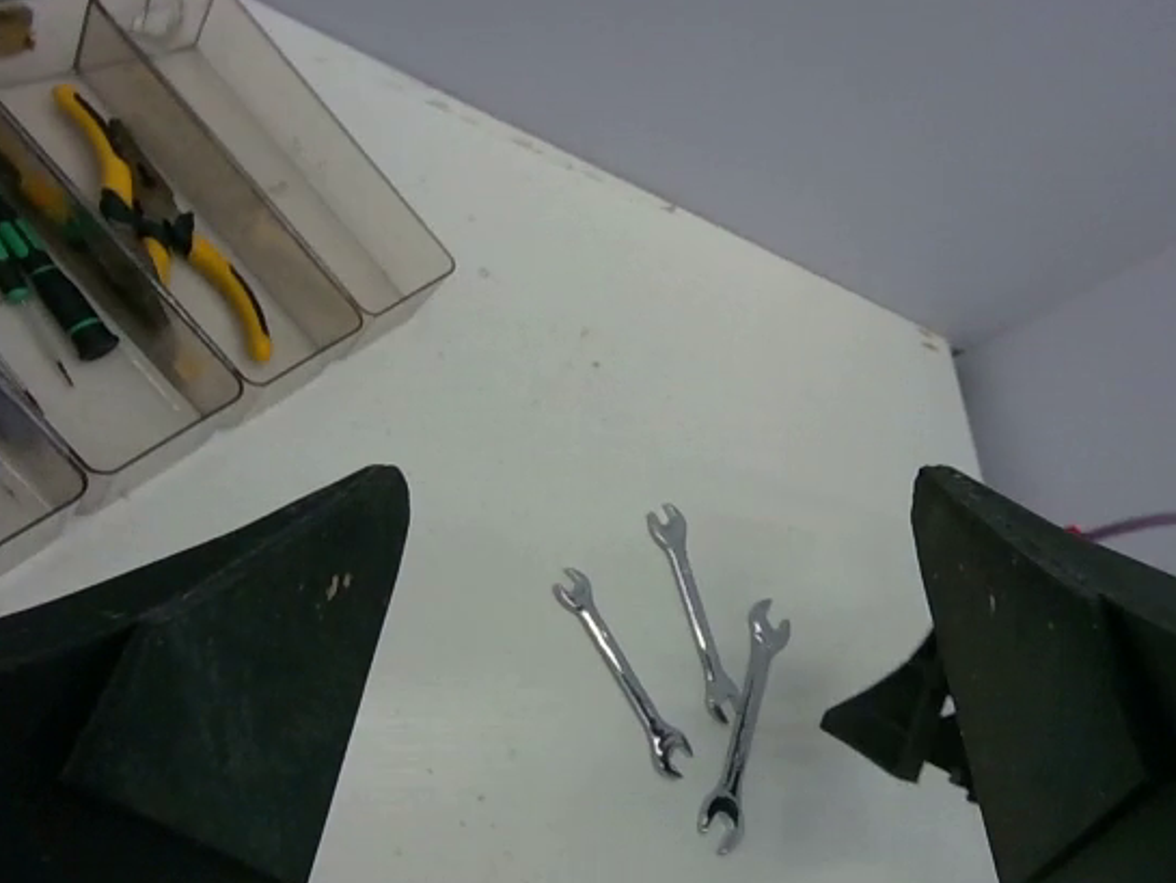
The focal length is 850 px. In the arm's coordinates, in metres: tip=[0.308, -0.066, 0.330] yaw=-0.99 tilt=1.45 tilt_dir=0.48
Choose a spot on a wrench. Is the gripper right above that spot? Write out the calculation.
Wrench: at (667, 739)
Where the gripper would land: (203, 720)
Error right in the image ≈ 0.271 m
Error up in the image ≈ 0.015 m (as if seen from straight overhead; perspective puts the point's pixel below the landing spot)
Image right, in the arm's axes = (cos(yaw), sin(yaw)) = (cos(-0.99), sin(-0.99)) = (0.549, -0.836)
Image up, in the arm's axes = (-sin(yaw), cos(yaw)) = (0.836, 0.549)
Move = error right × image right + error up × image up = 0.271 × (0.549, -0.836) + 0.015 × (0.836, 0.549) = (0.161, -0.218) m
New position = tip + move = (0.308, -0.066) + (0.161, -0.218) = (0.469, -0.284) m
Length of the move = √(0.161² + (-0.218)²) = 0.271 m
Lined up (within 0.02 m)? 0.271 ≥ 0.02, so no
